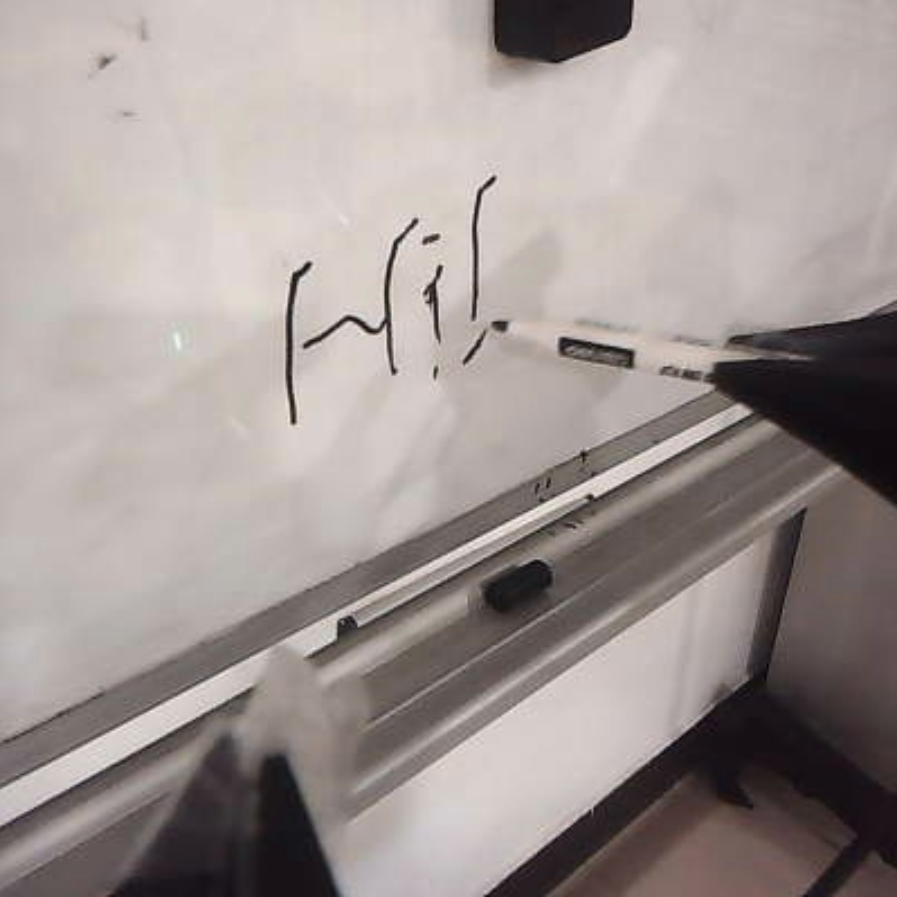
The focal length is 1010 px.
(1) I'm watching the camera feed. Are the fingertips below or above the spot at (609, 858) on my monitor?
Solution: Above
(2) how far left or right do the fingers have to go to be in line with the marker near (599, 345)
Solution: Right 10.7 cm
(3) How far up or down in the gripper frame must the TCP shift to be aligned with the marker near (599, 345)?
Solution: Up 1.0 cm
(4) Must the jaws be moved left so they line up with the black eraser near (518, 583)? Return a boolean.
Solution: False
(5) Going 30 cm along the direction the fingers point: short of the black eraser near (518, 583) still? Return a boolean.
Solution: False
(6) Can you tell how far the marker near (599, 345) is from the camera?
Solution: 37.6 cm
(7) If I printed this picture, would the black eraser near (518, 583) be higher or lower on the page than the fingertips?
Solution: Higher
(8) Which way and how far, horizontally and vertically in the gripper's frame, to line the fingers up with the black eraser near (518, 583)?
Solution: Right 9.5 cm; down 14.2 cm
